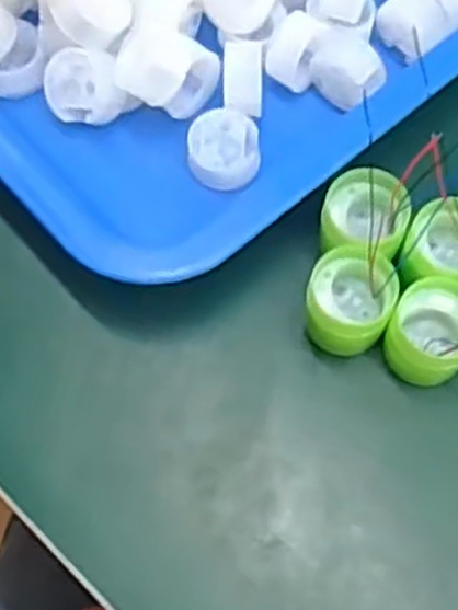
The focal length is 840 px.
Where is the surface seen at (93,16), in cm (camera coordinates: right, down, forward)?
(-4.7, -10.1, 31.0)

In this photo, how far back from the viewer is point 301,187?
287 mm

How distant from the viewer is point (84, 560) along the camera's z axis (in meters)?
0.270

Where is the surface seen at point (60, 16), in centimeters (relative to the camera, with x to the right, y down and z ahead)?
(-5.8, -10.0, 30.7)

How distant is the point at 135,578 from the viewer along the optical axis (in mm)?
267

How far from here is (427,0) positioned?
32.5cm

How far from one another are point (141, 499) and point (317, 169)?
0.127 meters

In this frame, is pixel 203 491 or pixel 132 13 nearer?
pixel 203 491

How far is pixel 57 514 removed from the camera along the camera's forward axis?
0.277 metres

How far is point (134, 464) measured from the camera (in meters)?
0.286

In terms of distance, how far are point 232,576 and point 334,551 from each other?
1.34 inches

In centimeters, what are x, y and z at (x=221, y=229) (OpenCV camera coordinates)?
(-0.2, -2.5, 28.4)

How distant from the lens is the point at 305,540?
0.271 m

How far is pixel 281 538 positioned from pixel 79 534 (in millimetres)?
65

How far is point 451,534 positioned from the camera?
268mm

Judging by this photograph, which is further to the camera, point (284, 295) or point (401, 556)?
point (284, 295)

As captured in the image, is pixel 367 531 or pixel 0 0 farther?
pixel 0 0

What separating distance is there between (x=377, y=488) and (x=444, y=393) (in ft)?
0.137

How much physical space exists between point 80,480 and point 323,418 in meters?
0.084

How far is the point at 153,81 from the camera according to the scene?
12.00 inches

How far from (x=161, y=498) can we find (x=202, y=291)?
0.074m
